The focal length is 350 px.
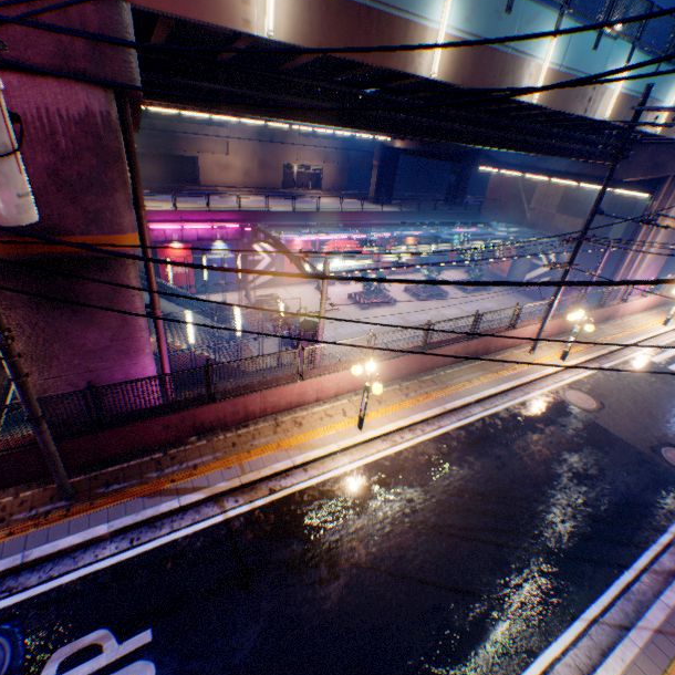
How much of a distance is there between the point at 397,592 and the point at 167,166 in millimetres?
51487

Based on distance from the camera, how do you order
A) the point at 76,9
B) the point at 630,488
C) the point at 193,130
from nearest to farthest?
the point at 76,9 → the point at 630,488 → the point at 193,130

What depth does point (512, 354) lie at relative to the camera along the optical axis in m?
15.7

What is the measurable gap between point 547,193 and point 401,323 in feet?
72.7

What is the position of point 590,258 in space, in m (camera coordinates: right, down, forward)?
(27.66, -8.63, 38.63)

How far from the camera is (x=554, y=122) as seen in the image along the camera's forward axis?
17220 mm

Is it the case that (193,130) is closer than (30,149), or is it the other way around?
(30,149)

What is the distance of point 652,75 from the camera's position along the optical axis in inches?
141

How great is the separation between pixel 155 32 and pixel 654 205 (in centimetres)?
2758

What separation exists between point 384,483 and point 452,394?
15.6 feet

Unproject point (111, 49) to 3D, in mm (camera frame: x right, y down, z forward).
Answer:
(-4122, -5249, 6471)

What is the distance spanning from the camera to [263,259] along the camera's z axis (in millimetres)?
32747

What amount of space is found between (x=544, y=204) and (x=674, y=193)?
16.9m

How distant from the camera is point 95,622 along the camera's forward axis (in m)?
6.19

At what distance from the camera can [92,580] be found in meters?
6.73

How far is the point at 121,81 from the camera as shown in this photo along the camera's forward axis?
6.76 m

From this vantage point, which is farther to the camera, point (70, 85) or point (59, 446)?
point (59, 446)

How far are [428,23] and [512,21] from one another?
3335mm

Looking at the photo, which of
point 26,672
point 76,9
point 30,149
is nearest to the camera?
point 26,672

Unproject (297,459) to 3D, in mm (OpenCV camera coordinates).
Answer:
(-1072, 3262, 9431)

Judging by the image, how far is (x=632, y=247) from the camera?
23233 mm

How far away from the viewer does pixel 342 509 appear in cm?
854

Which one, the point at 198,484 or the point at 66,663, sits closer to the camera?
the point at 66,663
